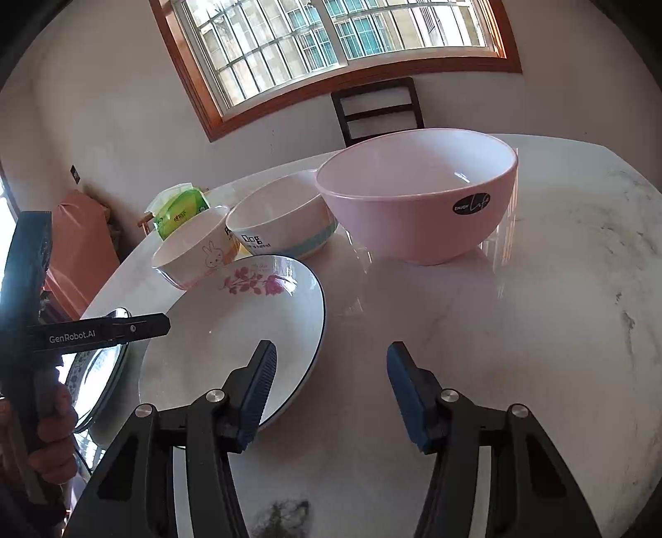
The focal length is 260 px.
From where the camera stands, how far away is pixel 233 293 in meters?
0.23

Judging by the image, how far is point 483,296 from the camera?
0.15 meters

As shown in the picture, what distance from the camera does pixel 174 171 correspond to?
1281 mm

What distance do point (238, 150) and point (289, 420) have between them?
132.7cm

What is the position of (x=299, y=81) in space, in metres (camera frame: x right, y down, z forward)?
(-0.142, -0.932, 0.917)

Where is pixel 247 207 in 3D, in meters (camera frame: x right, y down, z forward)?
(-0.091, -0.081, 0.263)

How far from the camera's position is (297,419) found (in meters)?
0.14

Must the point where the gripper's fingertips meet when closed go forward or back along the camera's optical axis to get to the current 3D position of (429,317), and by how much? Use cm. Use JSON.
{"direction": "forward", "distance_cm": 2.9}

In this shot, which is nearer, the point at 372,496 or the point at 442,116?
the point at 372,496

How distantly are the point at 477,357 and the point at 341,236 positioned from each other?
17.8 cm

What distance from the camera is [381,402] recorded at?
128 mm

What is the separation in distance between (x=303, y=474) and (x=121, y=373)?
0.23 m

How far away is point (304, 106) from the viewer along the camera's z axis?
0.92m

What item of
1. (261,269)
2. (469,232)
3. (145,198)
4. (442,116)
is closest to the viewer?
(469,232)

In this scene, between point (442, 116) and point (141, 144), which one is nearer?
point (442, 116)

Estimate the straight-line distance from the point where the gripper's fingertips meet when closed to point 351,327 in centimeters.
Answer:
4.6

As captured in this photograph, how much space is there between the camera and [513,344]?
12.1 centimetres

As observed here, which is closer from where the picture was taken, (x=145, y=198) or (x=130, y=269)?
(x=130, y=269)

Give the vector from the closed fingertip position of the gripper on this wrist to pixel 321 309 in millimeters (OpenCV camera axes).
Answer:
(-6, -20, 21)

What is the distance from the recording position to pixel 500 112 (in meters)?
0.70

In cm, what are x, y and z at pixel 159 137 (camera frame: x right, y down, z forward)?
(-104.6, -88.0, 110.9)

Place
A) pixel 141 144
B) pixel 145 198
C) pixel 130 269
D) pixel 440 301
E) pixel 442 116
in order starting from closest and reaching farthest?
1. pixel 440 301
2. pixel 130 269
3. pixel 442 116
4. pixel 141 144
5. pixel 145 198

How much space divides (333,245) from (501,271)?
0.16 meters

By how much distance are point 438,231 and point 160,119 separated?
65.66 inches

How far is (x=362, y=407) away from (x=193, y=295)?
0.19m

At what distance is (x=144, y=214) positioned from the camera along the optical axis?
62.55 inches

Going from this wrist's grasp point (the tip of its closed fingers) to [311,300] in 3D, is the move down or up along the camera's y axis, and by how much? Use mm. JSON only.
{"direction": "up", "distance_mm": 24}
